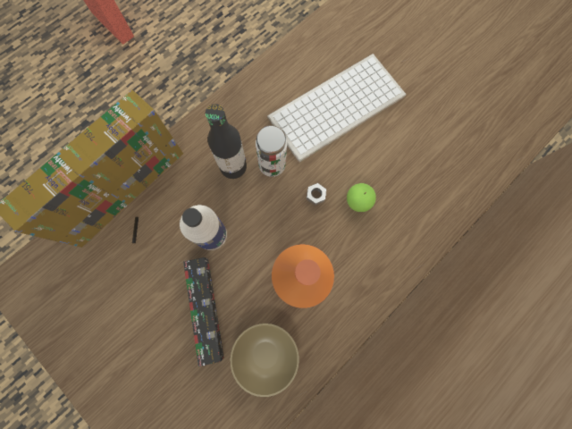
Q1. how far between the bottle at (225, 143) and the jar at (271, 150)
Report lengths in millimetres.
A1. 85 mm

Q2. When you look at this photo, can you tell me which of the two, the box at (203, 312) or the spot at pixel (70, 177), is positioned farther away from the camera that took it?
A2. the box at (203, 312)

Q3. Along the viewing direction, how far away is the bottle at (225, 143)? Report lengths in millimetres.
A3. 600 mm

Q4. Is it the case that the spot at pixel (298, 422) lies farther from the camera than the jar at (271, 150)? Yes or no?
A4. yes

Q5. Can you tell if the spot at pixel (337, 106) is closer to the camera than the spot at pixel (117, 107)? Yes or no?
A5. no

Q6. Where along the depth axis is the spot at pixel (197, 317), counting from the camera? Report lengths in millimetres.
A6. 650 mm

